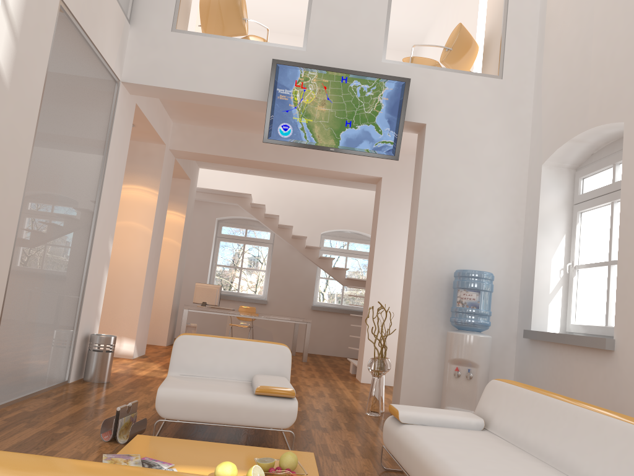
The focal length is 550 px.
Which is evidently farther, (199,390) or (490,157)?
(490,157)

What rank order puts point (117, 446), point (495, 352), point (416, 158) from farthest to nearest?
point (416, 158), point (495, 352), point (117, 446)

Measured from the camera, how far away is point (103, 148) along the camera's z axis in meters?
5.34

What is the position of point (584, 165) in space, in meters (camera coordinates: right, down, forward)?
(2.58, -0.69, 5.29)

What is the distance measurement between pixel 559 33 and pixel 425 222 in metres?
2.27

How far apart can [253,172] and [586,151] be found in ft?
21.7

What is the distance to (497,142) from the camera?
18.9 feet

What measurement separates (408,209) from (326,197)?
4.15 meters

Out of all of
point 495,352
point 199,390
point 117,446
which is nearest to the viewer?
point 117,446

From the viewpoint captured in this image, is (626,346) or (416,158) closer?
(626,346)

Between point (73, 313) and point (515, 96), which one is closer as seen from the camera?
point (73, 313)

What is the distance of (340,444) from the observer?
4.06m

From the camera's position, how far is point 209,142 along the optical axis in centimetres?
803

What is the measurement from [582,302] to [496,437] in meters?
2.71

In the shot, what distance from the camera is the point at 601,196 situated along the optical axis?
4904mm

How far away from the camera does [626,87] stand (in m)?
4.16

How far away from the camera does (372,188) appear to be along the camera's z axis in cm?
1073

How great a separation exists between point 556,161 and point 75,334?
16.1ft

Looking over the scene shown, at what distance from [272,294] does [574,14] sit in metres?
8.11

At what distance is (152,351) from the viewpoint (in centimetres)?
855

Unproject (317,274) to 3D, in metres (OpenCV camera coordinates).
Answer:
(0.01, 0.82, 12.19)

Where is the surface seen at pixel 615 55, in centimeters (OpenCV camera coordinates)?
(238, -145, 438)

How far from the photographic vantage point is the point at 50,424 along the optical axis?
3.64 m
